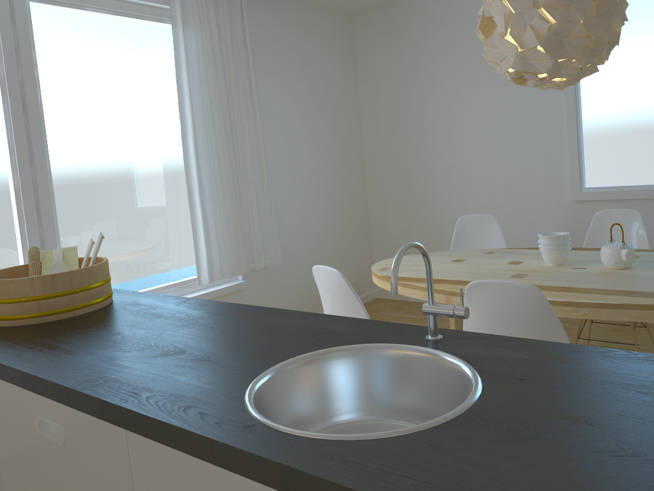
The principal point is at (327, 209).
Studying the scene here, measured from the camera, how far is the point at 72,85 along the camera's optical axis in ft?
10.8

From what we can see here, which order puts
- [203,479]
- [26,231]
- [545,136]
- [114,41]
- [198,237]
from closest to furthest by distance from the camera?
[203,479] < [26,231] < [114,41] < [198,237] < [545,136]

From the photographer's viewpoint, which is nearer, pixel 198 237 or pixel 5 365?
pixel 5 365

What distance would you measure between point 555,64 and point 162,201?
253cm

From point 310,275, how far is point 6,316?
3243 mm

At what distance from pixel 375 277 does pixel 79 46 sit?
2.19m

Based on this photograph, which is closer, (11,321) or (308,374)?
(308,374)

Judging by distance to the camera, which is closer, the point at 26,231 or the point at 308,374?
the point at 308,374

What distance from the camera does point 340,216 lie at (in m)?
5.11

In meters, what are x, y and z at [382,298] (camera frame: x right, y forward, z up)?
(0.54, 5.49, -0.86)

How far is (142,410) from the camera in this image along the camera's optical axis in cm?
95

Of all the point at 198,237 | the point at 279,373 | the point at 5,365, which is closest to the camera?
the point at 279,373

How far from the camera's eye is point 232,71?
4048 mm

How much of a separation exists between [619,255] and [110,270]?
2.81m

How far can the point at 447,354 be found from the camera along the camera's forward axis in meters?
1.07

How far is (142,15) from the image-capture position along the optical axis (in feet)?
12.0

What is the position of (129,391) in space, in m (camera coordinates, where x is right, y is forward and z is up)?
(-0.36, 1.04, -0.33)

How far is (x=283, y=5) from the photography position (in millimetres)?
4584

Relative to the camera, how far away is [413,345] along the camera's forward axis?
1136mm

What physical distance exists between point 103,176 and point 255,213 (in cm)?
112

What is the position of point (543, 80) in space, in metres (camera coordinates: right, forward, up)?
(0.97, 2.54, 0.58)

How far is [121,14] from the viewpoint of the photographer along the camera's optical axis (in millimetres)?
3535

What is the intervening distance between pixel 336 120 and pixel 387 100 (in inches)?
20.2
